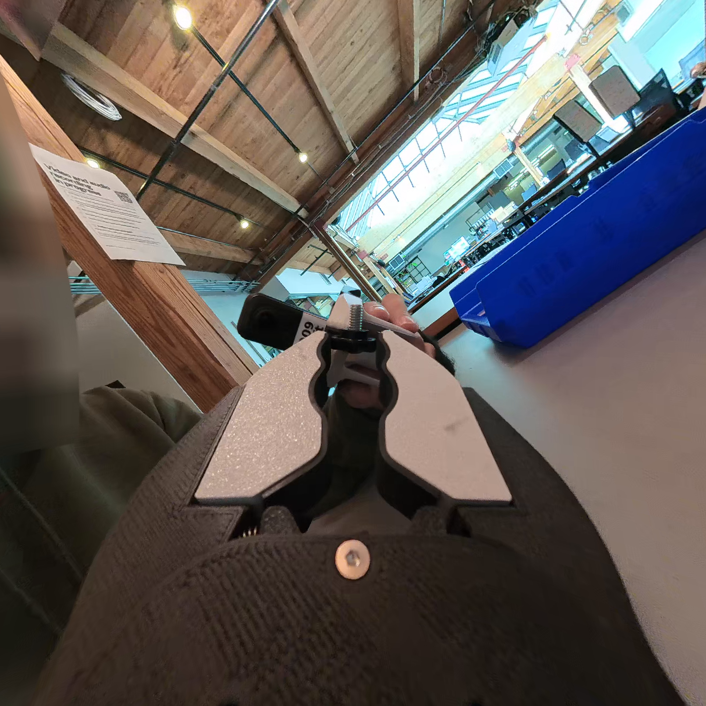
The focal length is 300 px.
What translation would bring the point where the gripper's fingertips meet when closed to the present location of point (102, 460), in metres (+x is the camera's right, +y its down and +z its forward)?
(-0.278, 0.127, 0.183)

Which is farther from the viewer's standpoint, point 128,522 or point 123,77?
point 123,77

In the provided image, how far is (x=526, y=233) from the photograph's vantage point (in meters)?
0.516

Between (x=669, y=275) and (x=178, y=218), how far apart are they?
15.201 ft

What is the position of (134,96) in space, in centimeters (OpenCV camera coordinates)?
(-155.7, -183.2, 211.3)

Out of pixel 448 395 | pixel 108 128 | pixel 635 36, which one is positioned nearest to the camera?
pixel 448 395

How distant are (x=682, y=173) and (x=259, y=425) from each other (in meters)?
0.468

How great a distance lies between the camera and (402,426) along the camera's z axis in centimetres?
8.0

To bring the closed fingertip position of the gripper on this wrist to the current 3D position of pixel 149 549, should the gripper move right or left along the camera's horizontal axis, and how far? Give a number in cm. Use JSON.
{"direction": "left", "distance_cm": 3.8}

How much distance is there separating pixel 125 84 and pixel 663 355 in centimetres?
313.4

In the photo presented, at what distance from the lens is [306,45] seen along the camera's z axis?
8.777 ft

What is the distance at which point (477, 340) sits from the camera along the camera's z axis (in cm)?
54.1

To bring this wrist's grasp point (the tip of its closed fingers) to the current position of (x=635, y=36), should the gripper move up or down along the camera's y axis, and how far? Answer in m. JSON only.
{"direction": "up", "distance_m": 4.524}

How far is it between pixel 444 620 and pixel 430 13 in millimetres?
5591

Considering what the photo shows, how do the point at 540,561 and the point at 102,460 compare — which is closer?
the point at 540,561

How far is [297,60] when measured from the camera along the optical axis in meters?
3.040

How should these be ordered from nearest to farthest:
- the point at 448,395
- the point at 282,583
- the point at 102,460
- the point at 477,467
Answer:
the point at 282,583
the point at 477,467
the point at 448,395
the point at 102,460

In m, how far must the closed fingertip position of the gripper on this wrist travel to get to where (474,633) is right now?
0.114

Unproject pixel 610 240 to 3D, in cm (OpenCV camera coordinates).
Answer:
(27.9, -12.1, 32.0)

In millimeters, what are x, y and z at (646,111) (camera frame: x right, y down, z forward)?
(2539, -2084, 2562)

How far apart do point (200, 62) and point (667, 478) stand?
12.199 ft

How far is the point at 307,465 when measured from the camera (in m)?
0.070

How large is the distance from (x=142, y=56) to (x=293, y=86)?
1624 mm

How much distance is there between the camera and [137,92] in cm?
210.5

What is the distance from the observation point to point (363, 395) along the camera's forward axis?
0.814 feet

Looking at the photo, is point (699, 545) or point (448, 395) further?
point (699, 545)

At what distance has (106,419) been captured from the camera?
365 mm
